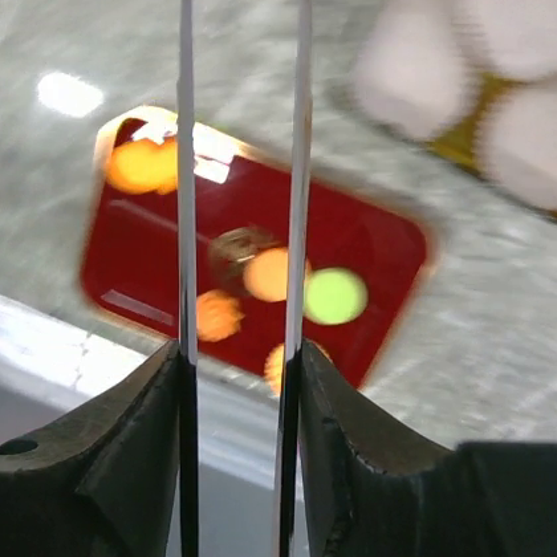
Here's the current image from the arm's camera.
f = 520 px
**how much to nudge the hand left or right for the red tray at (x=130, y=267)
Round it.**
10 cm to the left

**Looking at this photo, what's the depth of the red tray? Round it.**
41 cm

